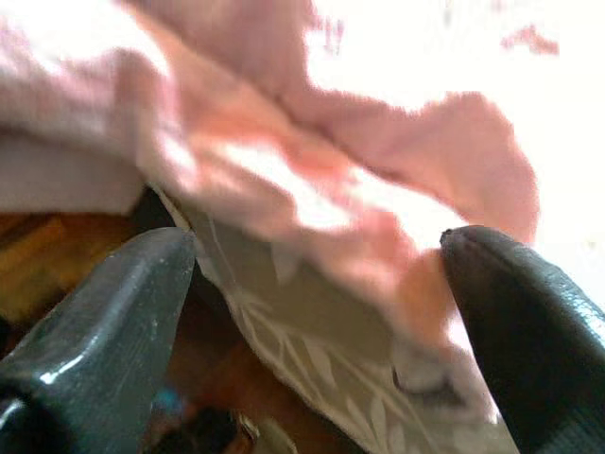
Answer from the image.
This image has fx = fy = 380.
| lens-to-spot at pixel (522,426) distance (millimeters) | 72 |
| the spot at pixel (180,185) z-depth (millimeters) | 112 |
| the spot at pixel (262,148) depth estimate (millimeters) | 110 |
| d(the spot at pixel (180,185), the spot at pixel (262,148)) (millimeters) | 27 |
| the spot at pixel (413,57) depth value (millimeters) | 107 |
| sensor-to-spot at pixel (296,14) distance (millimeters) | 99 |
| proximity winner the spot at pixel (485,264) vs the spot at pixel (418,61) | spot at pixel (485,264) |
